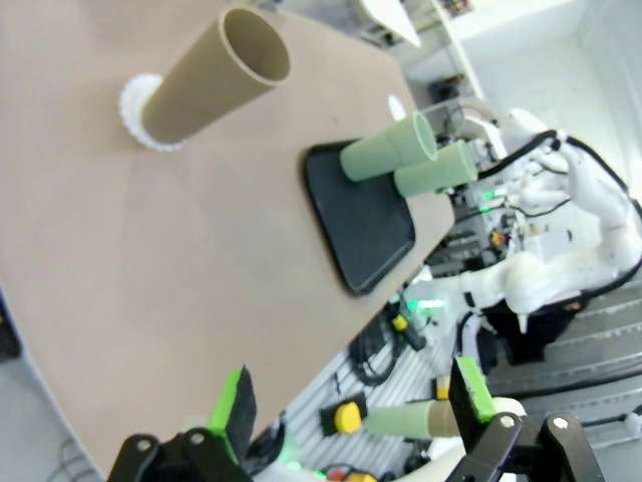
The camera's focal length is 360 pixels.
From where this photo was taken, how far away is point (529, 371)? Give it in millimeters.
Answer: 3047
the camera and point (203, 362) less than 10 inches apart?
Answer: No
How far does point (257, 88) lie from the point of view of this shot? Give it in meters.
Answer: 0.285
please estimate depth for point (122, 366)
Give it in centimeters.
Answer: 30.1
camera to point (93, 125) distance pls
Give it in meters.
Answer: 0.321
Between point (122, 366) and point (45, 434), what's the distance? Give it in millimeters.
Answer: 120
